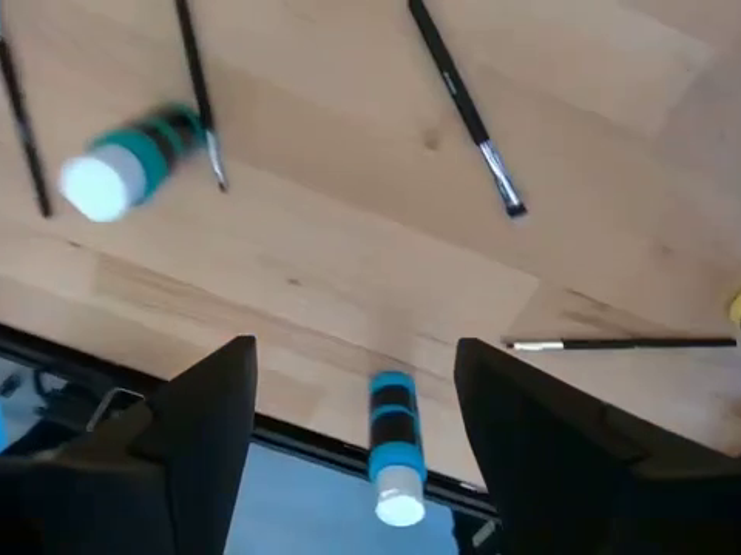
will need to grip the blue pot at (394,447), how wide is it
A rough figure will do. approx. 32 millimeters
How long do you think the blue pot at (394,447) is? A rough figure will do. approx. 103 millimeters
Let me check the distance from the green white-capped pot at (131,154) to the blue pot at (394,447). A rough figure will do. approx. 216 millimeters
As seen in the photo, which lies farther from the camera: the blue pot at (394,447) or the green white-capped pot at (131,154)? the blue pot
